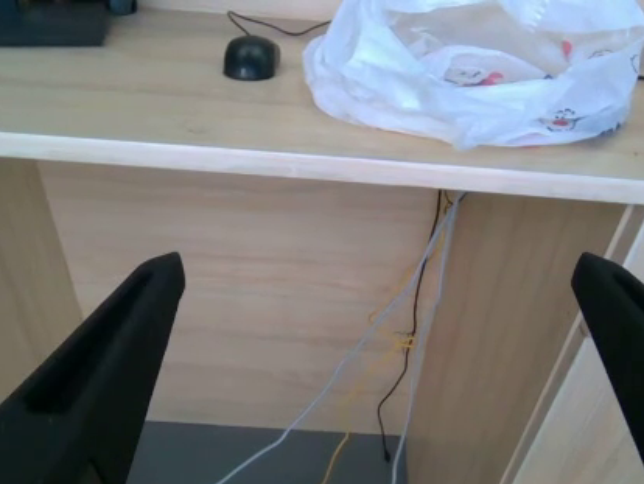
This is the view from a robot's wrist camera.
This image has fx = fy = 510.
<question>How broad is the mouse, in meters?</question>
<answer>About 0.054 m across.</answer>
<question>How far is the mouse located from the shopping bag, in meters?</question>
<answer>Around 0.233 m, point to point.</answer>
